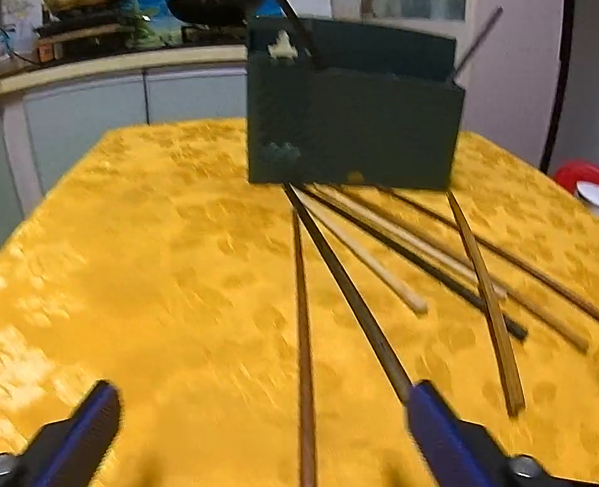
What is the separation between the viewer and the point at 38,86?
824 mm

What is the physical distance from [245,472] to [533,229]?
0.348m

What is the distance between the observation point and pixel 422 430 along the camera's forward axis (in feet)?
0.315

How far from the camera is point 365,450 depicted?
0.143 metres

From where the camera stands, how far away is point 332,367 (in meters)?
0.183

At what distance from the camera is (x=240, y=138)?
19.85 inches

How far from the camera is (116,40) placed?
3.071 feet

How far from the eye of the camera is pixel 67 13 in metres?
0.907

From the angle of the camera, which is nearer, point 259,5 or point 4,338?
point 4,338

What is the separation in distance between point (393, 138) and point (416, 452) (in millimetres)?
285

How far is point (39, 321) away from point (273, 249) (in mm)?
164

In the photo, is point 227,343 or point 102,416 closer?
point 102,416

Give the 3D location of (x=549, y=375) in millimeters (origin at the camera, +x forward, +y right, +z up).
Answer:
(180, 146, -70)

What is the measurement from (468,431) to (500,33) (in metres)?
0.980

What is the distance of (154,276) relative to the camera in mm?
237

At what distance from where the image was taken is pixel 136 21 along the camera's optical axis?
49.14 inches

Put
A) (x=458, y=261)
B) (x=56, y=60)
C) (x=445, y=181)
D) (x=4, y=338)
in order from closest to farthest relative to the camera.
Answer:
(x=4, y=338) < (x=458, y=261) < (x=445, y=181) < (x=56, y=60)

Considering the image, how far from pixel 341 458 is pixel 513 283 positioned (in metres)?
0.193

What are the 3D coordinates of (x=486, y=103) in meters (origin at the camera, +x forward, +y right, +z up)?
(0.840, 0.466, 0.352)

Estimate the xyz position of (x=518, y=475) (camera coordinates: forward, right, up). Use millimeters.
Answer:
(63, 49, -48)

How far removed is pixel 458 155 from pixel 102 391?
547 mm

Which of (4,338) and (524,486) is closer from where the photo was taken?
(524,486)

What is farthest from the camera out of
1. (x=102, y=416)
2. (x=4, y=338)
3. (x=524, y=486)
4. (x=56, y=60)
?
(x=56, y=60)
